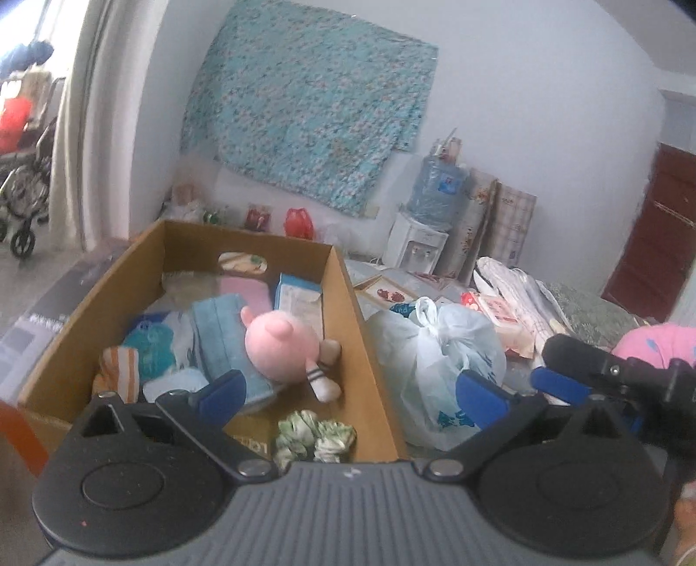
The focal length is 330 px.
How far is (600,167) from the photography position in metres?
1.780

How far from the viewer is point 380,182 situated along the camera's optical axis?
1.833 metres

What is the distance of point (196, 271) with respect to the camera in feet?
1.523

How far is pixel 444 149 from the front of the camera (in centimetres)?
162.4

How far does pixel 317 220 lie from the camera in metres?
1.903

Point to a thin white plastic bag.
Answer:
[443,348]

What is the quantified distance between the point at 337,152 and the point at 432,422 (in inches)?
66.63

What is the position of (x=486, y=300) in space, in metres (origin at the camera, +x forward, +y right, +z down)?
(0.668, 0.297, 0.006)

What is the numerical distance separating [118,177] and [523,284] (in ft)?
5.328

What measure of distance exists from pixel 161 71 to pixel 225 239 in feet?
4.026

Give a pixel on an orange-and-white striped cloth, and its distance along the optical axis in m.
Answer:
[119, 369], 0.227 m

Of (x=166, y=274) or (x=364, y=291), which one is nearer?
(x=166, y=274)

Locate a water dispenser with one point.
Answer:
[419,247]

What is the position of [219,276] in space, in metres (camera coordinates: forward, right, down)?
(0.463, -0.199, -0.031)

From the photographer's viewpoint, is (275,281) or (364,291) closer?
(275,281)

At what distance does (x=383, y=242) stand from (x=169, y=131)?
143.0cm

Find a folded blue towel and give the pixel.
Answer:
[217, 331]

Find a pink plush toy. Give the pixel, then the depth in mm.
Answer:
[280, 345], 306 mm

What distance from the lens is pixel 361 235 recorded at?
1.979 m

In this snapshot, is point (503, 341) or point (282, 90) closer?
point (503, 341)

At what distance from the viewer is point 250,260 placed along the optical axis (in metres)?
0.480

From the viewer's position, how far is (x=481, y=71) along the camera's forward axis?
1.489 meters

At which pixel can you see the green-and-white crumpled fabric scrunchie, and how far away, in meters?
(316, 437), 0.285 meters
